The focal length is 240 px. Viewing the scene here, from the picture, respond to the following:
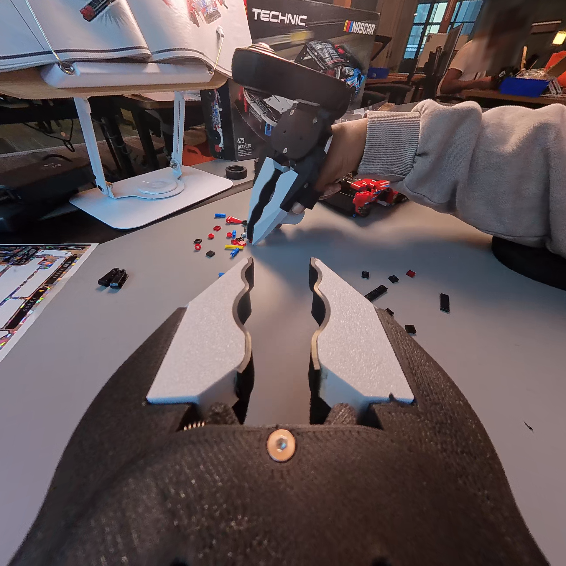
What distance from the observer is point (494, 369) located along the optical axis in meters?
0.198

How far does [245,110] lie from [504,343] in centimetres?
57.9

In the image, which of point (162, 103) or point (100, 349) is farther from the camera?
point (162, 103)

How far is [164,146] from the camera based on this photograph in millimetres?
2120

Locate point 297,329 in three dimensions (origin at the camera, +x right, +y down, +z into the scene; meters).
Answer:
(0.013, 0.043, 0.219)

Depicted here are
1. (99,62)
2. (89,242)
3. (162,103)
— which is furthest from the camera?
(162,103)

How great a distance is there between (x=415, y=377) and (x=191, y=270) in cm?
25.1

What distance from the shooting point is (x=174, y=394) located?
64mm

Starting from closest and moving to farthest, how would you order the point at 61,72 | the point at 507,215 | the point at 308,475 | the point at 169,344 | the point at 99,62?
the point at 308,475 → the point at 169,344 → the point at 61,72 → the point at 99,62 → the point at 507,215

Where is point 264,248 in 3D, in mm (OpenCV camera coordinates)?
(-24, -44, 308)

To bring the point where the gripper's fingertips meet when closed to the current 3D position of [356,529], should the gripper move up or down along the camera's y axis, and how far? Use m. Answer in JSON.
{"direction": "down", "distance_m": 0.056}

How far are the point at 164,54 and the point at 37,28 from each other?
0.116 meters

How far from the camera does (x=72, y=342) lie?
0.646ft

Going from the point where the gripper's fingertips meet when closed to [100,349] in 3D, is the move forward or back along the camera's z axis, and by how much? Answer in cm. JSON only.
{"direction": "forward", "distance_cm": 4.2}

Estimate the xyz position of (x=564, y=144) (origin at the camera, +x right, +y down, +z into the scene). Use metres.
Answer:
(0.269, -0.133, 0.227)

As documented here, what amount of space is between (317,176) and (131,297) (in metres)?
0.228

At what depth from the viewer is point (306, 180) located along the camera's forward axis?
0.250 meters

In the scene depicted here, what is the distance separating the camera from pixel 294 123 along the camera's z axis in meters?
0.260

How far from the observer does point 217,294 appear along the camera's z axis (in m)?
0.101

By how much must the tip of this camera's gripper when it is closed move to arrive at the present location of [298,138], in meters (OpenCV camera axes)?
(0.017, -0.140, 0.102)

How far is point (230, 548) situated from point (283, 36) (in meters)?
0.670

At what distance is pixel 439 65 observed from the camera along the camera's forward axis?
212.2 cm

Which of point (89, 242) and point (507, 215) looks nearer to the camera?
point (507, 215)

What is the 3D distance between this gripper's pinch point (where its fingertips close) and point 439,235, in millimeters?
314

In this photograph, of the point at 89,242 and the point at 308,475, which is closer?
the point at 308,475

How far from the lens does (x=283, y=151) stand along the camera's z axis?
0.876 feet

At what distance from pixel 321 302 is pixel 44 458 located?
0.623 ft
